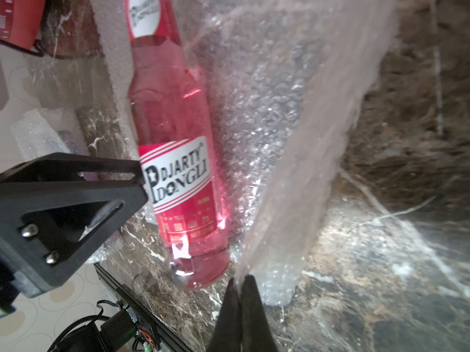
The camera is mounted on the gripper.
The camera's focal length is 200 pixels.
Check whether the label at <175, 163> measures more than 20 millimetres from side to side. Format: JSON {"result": true}
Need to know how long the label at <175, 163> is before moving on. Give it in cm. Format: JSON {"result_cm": 6.5}
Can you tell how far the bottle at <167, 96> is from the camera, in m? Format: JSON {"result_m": 0.122}
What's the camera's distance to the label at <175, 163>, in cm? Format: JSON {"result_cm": 12.8}
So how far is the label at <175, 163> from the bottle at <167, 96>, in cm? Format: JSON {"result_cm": 3.9}
